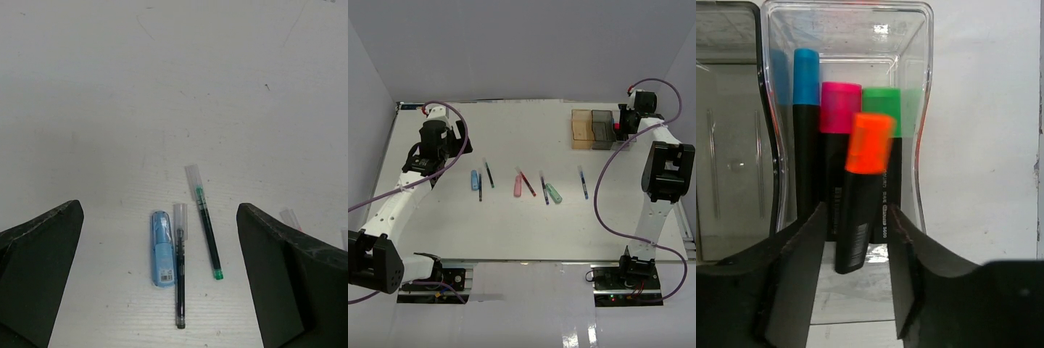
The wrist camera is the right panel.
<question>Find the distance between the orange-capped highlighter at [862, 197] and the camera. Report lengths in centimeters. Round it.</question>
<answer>The orange-capped highlighter at [862, 197] sits about 18 centimeters away.</answer>
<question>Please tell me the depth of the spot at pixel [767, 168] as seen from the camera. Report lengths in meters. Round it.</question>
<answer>The spot at pixel [767, 168] sits about 0.20 meters away.</answer>
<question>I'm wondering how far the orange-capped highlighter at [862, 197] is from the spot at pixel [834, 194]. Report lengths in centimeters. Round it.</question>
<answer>2 centimeters or so.</answer>
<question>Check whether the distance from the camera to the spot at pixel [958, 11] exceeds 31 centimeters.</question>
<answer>No.</answer>
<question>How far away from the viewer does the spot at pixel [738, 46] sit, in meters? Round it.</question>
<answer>The camera is 0.18 meters from the spot at pixel [738, 46].</answer>
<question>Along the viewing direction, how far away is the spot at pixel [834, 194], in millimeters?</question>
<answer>That's 188 millimeters.</answer>
